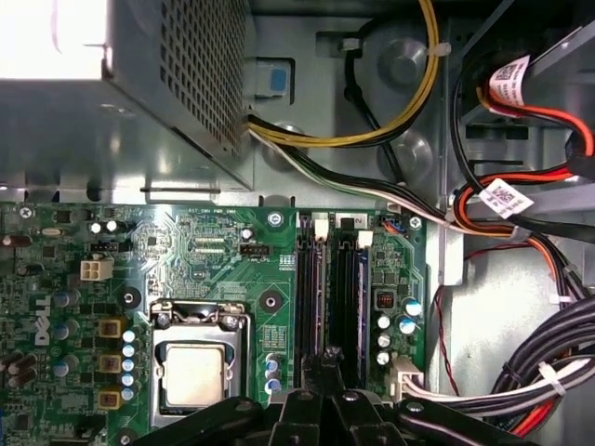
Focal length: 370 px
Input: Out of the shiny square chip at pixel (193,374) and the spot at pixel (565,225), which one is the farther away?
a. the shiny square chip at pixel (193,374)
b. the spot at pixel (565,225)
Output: a
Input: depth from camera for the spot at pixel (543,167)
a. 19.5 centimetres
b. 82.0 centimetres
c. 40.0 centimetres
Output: a
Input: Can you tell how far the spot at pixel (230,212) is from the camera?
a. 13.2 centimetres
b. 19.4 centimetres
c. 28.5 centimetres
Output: b
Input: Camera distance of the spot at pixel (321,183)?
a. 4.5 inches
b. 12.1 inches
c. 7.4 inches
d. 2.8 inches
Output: c
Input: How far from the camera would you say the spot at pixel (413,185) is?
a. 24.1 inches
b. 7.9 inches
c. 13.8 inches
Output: b
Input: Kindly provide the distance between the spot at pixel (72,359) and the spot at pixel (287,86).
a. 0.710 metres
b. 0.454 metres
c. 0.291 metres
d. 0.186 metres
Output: d
